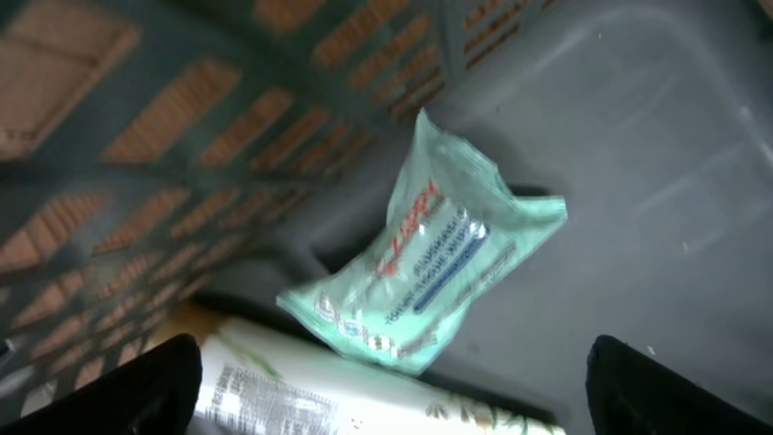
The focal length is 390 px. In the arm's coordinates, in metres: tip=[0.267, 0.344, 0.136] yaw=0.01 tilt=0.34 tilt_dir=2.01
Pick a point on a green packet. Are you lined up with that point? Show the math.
Green packet: pixel (384, 309)
Spot straight below the gripper: (410, 273)
Gap right in the picture ~ -0.012 m
Gap up in the picture ~ -0.019 m
Picture right, in the arm's axes = (cos(yaw), sin(yaw)) = (cos(0.01), sin(0.01)) = (1.000, 0.010)
Picture up, in the arm's axes = (-sin(yaw), cos(yaw)) = (-0.010, 1.000)
Move = gap right * picture right + gap up * picture up = -0.012 * (1.000, 0.010) + (-0.019) * (-0.010, 1.000) = (-0.012, -0.019) m
Target = tip + move = (0.267, 0.344) + (-0.012, -0.019) = (0.255, 0.325) m
Length of the move = sqrt((-0.012)**2 + (-0.019)**2) = 0.022 m
Lined up (within 0.02 m)? 0.022 >= 0.02, so no
